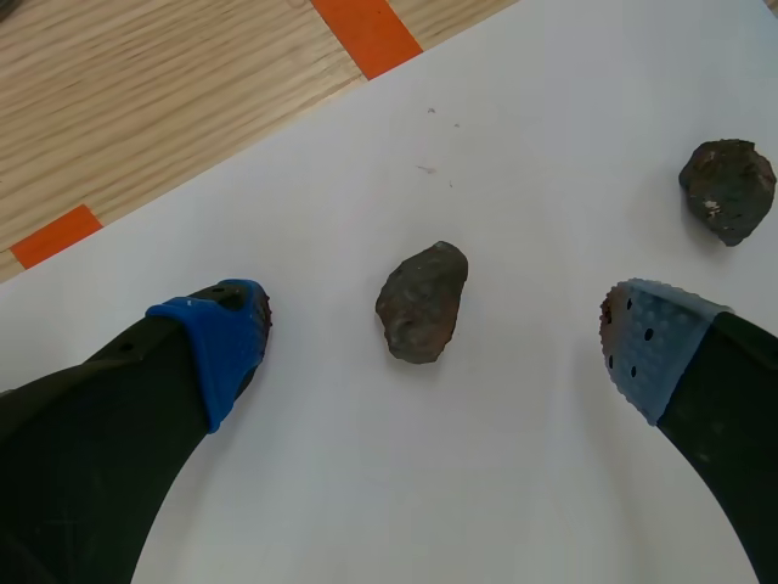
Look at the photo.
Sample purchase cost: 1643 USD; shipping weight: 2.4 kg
Looking at this photo, what's the depth of the white sheet at (x=524, y=157)? Roughly is fine. -> The camera is 14 cm from the white sheet at (x=524, y=157).
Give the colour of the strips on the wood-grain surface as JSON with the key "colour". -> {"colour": "orange"}
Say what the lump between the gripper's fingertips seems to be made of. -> Rock or mineral
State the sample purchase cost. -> 1643 USD
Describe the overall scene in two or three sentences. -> Dark, rough lumps that look like stones rest on a white surface, with one of them between the two fingertips of a gripper. The gripper's fingers are dark with blue tips, and they are open. Wood-grain surface with orange strips shows at the upper left.
